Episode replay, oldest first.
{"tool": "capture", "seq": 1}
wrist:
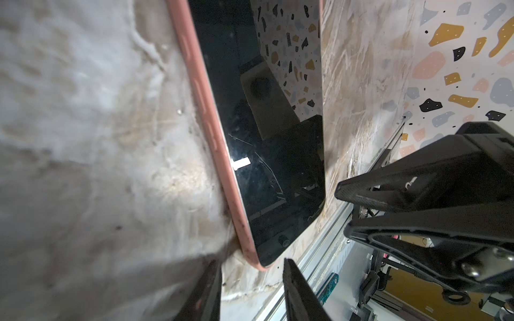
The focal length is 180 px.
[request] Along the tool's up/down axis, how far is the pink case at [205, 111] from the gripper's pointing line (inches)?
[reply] 3.0 up
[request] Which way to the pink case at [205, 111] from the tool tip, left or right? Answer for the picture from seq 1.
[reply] left
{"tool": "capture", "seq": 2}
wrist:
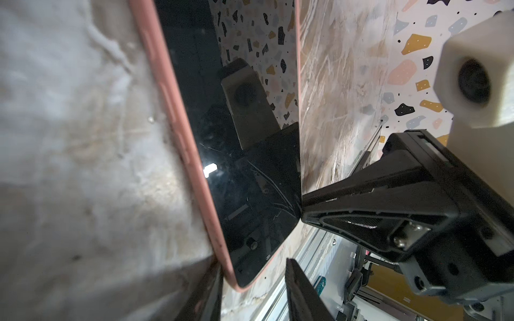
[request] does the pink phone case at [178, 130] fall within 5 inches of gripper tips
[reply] Yep.
